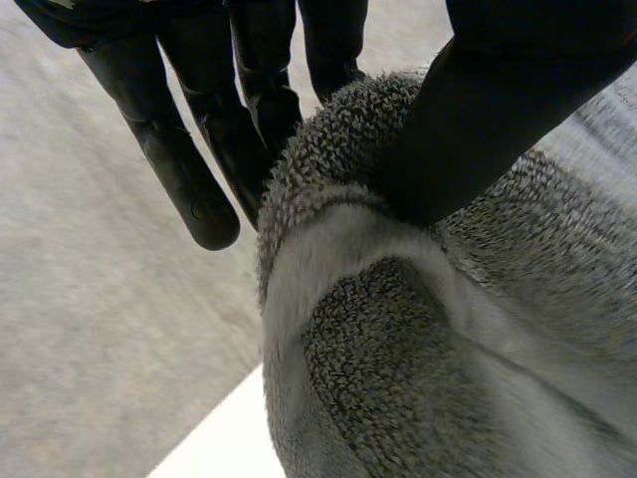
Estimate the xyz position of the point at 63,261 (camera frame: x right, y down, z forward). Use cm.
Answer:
(-40.0, 3.0, 60.5)

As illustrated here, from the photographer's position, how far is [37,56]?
1.985 feet

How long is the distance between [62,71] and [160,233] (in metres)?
0.299

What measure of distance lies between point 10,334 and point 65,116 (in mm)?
343

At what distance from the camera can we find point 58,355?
594 millimetres

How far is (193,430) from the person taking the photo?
68.2 centimetres

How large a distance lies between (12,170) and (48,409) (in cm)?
36.4

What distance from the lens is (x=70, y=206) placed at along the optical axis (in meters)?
0.615

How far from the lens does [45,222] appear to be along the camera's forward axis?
0.597 m

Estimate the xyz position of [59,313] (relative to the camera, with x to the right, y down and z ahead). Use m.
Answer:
(-0.401, 0.109, 0.598)

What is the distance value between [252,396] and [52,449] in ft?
0.998

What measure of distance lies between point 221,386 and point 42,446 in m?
0.273

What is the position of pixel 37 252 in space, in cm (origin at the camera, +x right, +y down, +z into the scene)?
(-42.9, 1.5, 58.9)

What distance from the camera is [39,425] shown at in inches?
22.74

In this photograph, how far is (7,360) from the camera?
0.564m

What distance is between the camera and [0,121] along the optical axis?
578 mm

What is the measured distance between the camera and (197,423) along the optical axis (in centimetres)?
68.9

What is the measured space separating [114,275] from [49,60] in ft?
1.166
